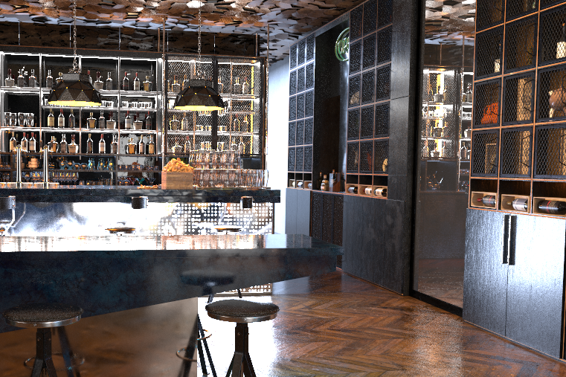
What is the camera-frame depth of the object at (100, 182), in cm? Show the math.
Edge pixels: (89, 183), (114, 183)
Real span parallel to the image plane ≈ 36.5 cm
Span in pixels = 114 − 89 = 25 px
Focal length ≈ 660 px
Depth = focal length × real span / span in pixels = 660 × 36.5 / 25 = 963.6 cm
